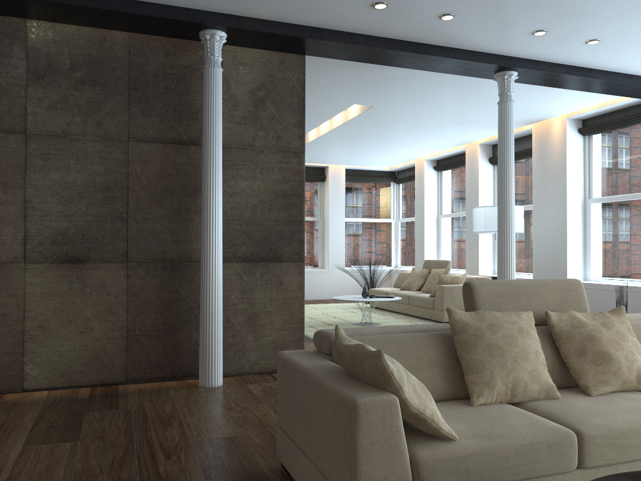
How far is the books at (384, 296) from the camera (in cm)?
828.2
